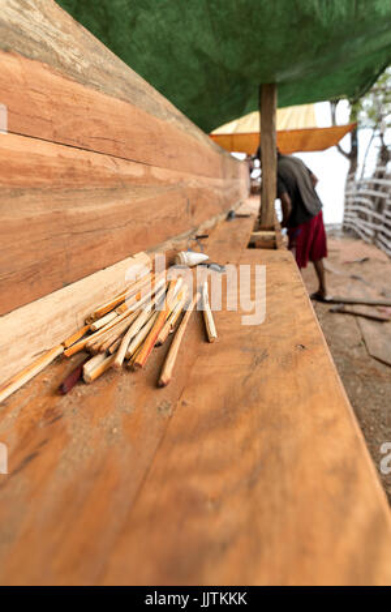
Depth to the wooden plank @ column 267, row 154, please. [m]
That's 2.955 m.
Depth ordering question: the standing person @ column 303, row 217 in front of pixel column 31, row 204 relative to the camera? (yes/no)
no
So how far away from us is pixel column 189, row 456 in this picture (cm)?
Depth: 92.4 cm.
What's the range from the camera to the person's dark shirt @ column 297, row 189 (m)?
It's about 3.166 m away.
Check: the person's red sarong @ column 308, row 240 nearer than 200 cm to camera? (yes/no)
no
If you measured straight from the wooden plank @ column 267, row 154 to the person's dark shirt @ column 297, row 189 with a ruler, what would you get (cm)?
Best guess: 42.6 cm.
